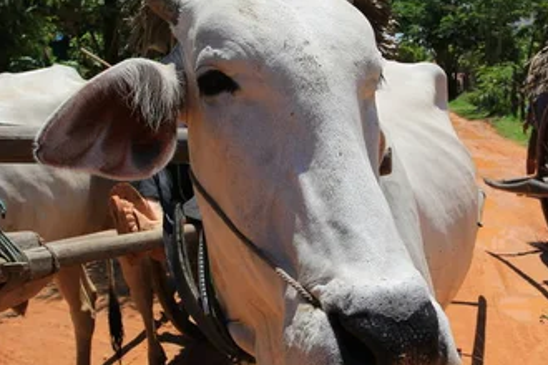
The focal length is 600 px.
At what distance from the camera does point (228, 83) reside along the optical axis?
1.53 m

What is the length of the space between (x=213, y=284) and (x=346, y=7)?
990 millimetres

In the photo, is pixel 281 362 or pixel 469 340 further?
pixel 469 340

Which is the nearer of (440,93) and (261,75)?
(261,75)

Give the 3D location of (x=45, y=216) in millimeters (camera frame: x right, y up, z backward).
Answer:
(-1177, -176, -3240)

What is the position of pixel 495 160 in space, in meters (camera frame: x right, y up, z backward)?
(4.35, 0.44, -11.35)

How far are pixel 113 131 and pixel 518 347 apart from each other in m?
3.71

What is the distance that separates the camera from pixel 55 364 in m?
4.44

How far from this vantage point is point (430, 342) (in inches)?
45.4

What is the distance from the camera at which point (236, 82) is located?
4.90ft

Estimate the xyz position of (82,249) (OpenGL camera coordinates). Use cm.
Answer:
(-72, -25, -235)

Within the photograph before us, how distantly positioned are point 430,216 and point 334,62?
3.93 ft

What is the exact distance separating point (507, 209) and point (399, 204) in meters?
6.55

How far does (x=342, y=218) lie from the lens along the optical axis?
1278 millimetres

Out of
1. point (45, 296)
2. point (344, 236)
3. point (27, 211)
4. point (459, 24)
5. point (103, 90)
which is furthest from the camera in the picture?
point (459, 24)

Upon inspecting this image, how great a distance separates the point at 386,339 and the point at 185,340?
13.0ft

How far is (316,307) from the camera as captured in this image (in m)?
1.25

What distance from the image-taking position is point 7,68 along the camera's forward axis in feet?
21.7

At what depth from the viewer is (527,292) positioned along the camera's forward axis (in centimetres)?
528

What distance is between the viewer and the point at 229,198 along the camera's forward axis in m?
1.56

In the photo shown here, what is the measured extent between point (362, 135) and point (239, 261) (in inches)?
18.8

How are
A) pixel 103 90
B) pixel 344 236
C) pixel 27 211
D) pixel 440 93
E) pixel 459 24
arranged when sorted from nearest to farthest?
pixel 344 236, pixel 103 90, pixel 27 211, pixel 440 93, pixel 459 24

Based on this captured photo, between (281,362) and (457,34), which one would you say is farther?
(457,34)
